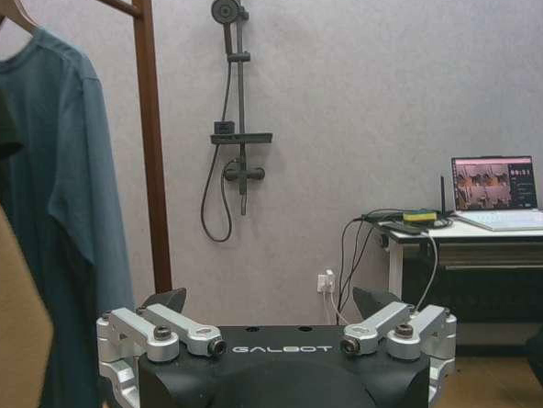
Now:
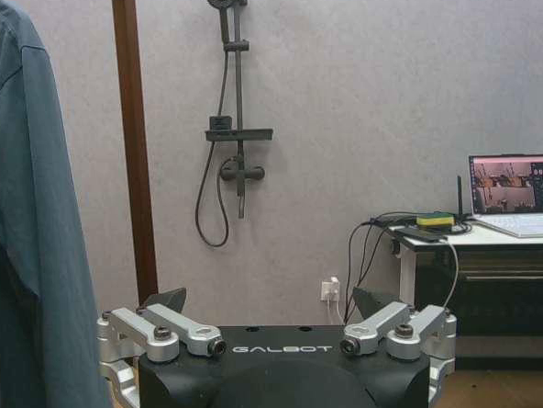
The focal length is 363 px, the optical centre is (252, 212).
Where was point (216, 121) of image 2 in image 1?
[221, 126]
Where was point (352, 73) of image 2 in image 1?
[345, 81]
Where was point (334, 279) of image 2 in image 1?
[329, 272]
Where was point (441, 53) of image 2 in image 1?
[427, 64]
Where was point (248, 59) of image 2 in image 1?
[249, 69]
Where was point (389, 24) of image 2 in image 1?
[379, 37]
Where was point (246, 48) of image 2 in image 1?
[247, 59]
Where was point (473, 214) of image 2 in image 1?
[455, 211]
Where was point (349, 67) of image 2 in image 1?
[342, 76]
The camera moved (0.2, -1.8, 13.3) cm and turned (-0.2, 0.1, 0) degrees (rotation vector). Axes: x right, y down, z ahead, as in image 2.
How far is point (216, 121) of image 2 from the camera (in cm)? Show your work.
In image 1: (221, 126)
Lens distortion: small
With the camera's turn undone = (221, 126) rotated by (0.2, -0.1, 0) degrees = (220, 125)
Parallax in x = 220 - 216 = 4 px, too small to triangulate
Depth by eye: about 146.0 cm
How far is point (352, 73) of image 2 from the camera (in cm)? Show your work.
In image 1: (345, 81)
Lens distortion: small
With the camera's turn undone = (345, 81) rotated by (0.2, -0.1, 0) degrees = (344, 80)
Parallax in x = 344 - 352 = -8 px, too small to triangulate
Depth by eye: about 150.9 cm
